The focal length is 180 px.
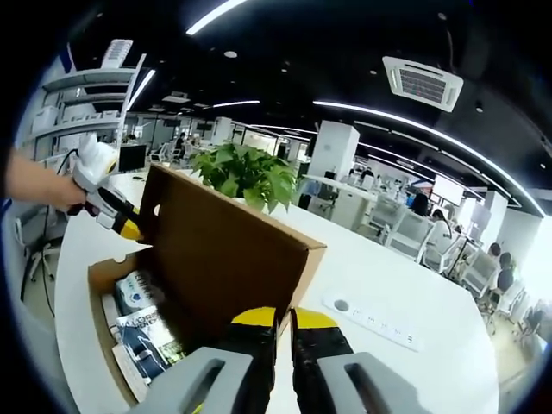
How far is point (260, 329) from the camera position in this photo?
0.075 m

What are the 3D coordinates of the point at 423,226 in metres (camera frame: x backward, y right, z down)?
(-1.530, 1.486, 0.045)

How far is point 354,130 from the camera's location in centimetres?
484.9

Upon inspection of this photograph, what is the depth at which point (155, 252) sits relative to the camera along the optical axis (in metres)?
0.271

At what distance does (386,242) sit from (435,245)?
2.533 feet

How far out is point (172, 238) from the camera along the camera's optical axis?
9.16 inches

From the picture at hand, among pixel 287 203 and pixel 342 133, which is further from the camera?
pixel 342 133

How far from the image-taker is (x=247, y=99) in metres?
4.463

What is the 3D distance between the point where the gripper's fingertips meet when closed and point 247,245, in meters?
0.062

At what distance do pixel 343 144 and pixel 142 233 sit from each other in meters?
5.545

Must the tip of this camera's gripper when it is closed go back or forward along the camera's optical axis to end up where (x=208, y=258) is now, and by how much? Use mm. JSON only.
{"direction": "forward", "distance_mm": 57}

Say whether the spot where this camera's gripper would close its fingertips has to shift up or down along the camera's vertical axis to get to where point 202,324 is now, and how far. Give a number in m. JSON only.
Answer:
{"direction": "down", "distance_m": 0.084}

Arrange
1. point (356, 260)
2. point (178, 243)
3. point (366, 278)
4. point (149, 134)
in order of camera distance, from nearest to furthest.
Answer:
point (178, 243) → point (366, 278) → point (356, 260) → point (149, 134)

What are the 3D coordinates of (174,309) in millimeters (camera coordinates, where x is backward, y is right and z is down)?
(-214, -164, 130)

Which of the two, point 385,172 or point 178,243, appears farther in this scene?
point 385,172

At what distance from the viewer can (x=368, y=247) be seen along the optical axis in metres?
0.785

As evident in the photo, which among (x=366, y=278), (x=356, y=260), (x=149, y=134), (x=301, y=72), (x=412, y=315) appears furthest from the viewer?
(x=149, y=134)

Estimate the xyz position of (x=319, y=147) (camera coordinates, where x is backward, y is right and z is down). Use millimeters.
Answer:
(-5255, 1092, -2335)

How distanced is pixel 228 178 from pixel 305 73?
3.437 metres

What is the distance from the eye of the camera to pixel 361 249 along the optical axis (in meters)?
0.748

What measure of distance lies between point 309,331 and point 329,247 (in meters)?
0.638

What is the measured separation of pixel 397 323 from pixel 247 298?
430 mm

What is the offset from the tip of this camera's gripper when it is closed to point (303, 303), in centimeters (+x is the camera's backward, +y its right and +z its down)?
(-26.2, 3.2, 13.1)

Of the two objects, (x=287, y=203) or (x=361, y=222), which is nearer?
(x=287, y=203)

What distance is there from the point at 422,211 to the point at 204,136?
6.740 m

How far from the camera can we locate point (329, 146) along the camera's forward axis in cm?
509.7

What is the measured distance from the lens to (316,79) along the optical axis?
8.900 ft
